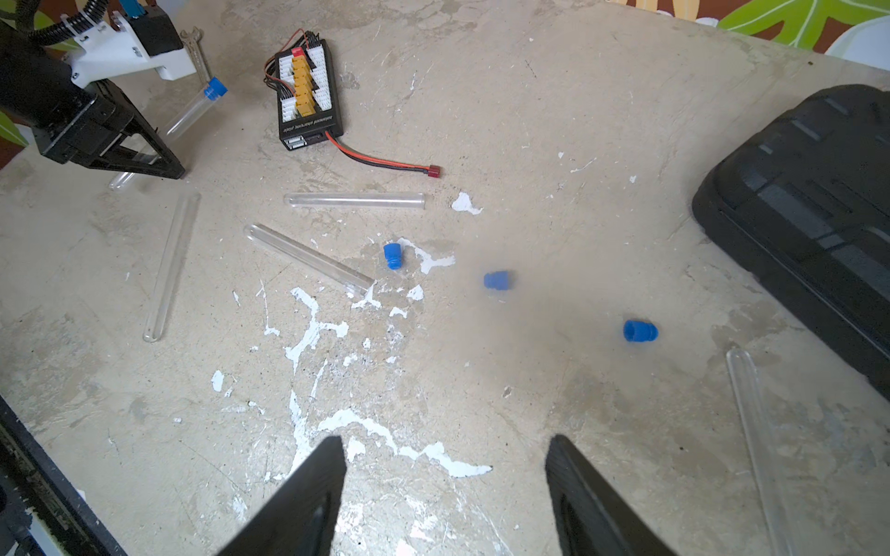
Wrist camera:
Q1. Along the approach vector, what's the offset from the TCP to the blue stopper at x=641, y=331 in inches? Roughly is fine. Answer in JSON.
A1. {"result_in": 5}

Q2. Please say if the blue stopper at x=641, y=331 is on the left or right of the tool. Answer in JSON.
A2. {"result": "right"}

